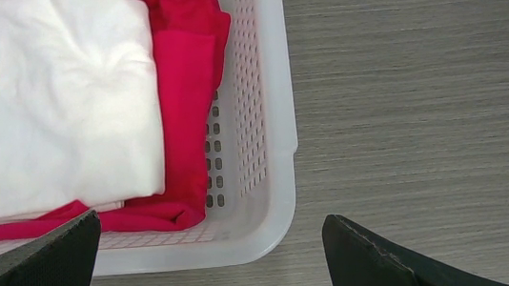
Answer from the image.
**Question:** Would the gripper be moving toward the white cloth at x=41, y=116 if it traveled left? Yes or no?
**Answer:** yes

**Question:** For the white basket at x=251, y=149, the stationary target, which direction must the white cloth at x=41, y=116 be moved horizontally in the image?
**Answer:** right

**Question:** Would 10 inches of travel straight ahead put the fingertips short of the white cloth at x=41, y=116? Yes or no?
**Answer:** no

